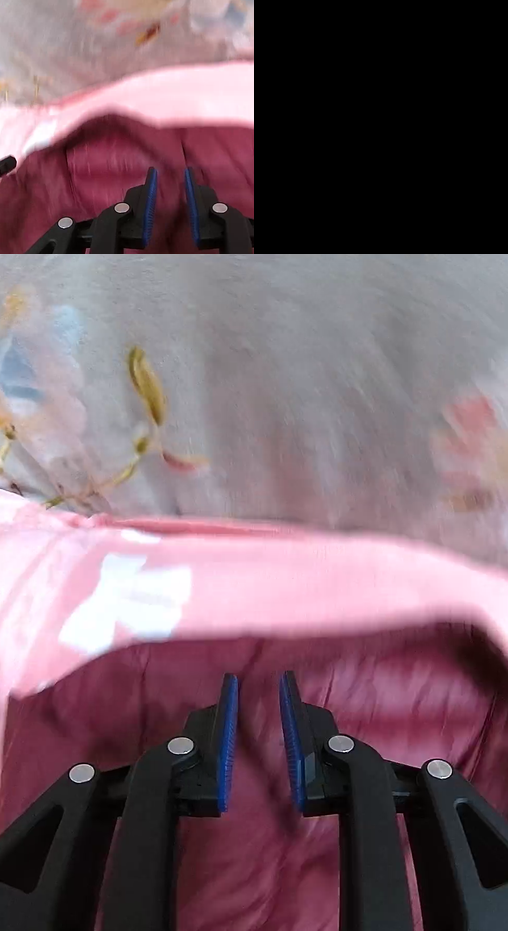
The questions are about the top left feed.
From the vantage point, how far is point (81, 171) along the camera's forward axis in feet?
0.87

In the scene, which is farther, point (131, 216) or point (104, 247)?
point (131, 216)

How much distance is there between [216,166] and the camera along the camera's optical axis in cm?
15.7

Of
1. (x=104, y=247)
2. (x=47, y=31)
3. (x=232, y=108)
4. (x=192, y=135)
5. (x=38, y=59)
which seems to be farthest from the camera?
(x=38, y=59)

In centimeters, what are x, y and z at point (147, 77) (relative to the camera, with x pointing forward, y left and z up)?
(32.1, -3.4, 8.6)

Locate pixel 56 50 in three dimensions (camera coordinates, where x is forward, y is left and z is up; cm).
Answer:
(29.8, 13.1, 13.1)

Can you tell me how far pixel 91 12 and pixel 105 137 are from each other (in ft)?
0.58

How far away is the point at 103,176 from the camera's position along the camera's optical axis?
0.24 meters

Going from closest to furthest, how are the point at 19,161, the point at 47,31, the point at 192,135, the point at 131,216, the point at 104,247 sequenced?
the point at 104,247 → the point at 131,216 → the point at 192,135 → the point at 47,31 → the point at 19,161

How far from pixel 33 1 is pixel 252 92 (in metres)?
0.35

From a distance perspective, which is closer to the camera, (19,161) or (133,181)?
(133,181)

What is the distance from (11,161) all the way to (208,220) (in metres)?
0.25

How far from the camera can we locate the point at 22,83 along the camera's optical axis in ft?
1.38

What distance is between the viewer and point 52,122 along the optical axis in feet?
1.36

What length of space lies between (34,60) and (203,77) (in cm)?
32.4

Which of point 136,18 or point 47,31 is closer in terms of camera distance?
point 136,18

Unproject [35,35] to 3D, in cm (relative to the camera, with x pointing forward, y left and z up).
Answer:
(27.2, 16.7, 15.2)

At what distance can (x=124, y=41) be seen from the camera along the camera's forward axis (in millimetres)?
267

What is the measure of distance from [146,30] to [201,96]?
4.89 inches

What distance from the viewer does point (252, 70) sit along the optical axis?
0.23 meters

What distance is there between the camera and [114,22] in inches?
9.34

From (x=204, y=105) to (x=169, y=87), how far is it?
70 millimetres

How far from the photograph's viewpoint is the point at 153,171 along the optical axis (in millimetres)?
110
